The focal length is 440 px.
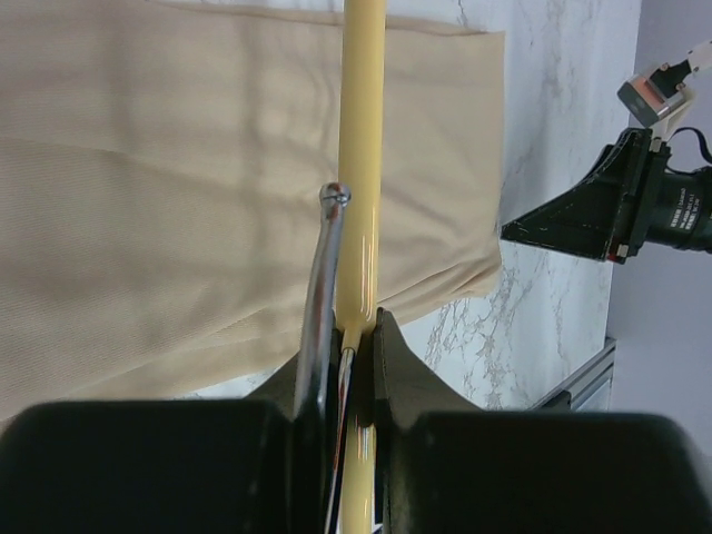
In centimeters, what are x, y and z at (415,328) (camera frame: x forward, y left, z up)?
(35.0, -4.3, -4.8)

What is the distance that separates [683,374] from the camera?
2.238 ft

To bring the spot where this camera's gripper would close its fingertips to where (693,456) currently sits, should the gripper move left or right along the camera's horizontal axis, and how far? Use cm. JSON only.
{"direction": "right", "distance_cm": 2.6}

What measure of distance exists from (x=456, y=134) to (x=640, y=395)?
2.148 ft

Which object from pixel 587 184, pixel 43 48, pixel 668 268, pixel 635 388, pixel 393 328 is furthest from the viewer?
pixel 635 388

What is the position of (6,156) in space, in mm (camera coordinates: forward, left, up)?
(161, 133, 42)

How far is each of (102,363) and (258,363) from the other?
0.268ft

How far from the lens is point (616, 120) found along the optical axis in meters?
0.597

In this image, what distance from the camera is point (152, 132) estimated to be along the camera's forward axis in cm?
19.5

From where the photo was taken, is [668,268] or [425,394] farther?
[668,268]

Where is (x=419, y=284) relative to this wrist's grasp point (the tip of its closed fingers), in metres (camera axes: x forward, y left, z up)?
(0.166, -0.043, 0.008)

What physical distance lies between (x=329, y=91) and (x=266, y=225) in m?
0.089

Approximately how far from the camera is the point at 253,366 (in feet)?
0.820

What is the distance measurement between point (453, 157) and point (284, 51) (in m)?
0.145

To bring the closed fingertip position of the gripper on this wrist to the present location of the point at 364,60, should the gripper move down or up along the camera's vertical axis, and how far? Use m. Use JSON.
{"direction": "up", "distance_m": 0.075}

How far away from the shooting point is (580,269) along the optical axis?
0.579 m

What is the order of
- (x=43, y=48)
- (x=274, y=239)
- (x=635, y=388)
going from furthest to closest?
1. (x=635, y=388)
2. (x=274, y=239)
3. (x=43, y=48)

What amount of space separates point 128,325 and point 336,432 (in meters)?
0.145

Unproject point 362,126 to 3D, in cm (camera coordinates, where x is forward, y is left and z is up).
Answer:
(11.7, 0.0, 3.8)

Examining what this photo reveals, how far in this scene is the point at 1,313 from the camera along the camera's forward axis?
0.167 m

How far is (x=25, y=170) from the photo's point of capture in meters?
0.166

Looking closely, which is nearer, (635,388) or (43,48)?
(43,48)

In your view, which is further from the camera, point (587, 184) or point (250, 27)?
point (587, 184)

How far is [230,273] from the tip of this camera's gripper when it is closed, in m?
0.108

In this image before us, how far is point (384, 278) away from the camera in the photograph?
28.3 cm

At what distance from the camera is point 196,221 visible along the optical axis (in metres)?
0.215

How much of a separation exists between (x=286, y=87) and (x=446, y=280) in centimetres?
18.3
